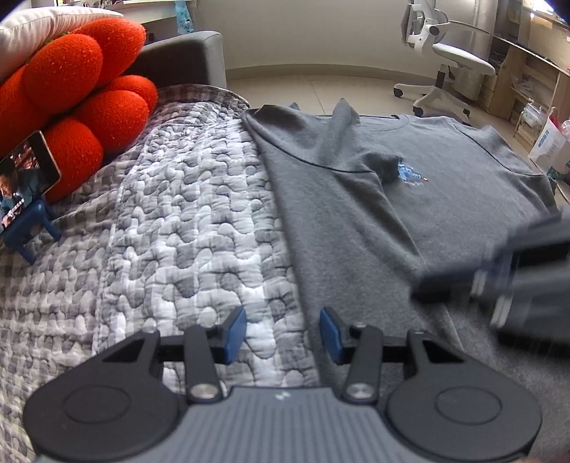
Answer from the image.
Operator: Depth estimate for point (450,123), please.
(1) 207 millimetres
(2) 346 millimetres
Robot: 2
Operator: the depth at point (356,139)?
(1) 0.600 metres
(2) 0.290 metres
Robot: 2
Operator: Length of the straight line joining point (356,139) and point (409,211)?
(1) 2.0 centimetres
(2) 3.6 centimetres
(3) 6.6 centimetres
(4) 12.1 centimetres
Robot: 4
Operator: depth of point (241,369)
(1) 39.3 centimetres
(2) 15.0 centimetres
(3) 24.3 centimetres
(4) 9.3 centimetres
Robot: 2
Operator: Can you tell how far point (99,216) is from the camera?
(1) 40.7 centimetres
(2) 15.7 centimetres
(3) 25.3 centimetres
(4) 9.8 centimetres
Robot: 3
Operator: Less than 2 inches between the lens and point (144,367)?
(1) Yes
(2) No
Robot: 2
